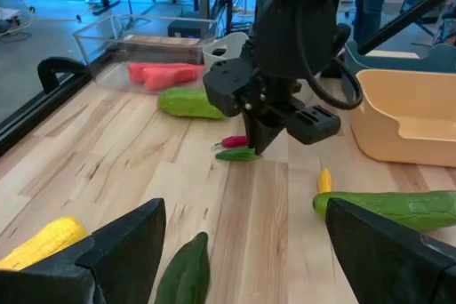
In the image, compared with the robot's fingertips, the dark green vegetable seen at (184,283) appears lower.
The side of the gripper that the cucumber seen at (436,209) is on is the right.
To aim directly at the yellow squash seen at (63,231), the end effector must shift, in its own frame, down.
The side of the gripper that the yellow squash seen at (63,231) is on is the left.
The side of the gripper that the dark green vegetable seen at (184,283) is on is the left.
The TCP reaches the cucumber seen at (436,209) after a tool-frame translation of 20.9 cm right, 8.7 cm down and 16.0 cm forward.
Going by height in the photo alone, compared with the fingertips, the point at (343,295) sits lower.
